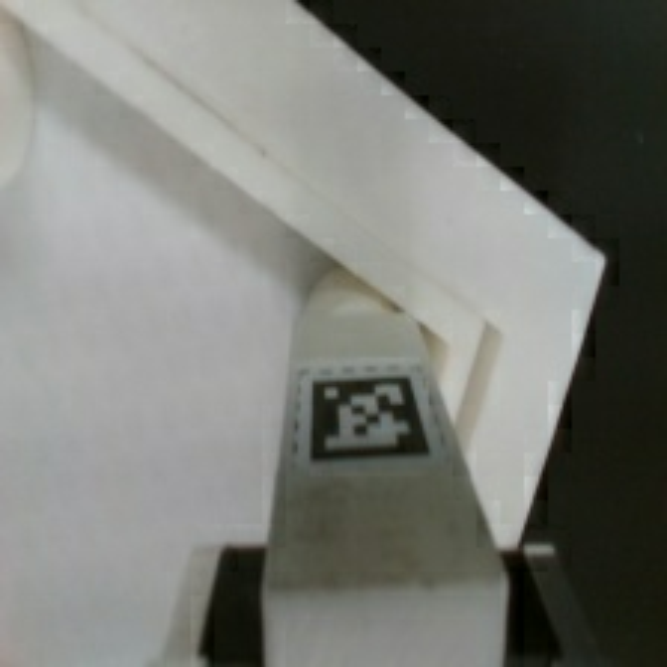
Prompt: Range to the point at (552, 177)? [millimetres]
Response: 144 mm

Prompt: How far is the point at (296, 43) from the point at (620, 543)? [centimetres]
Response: 14.5 cm

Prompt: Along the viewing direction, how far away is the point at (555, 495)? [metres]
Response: 0.161 m

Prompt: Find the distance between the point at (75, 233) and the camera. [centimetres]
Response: 13.8 cm

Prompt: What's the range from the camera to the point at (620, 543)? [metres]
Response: 0.164 m

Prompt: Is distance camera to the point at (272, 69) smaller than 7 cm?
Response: No

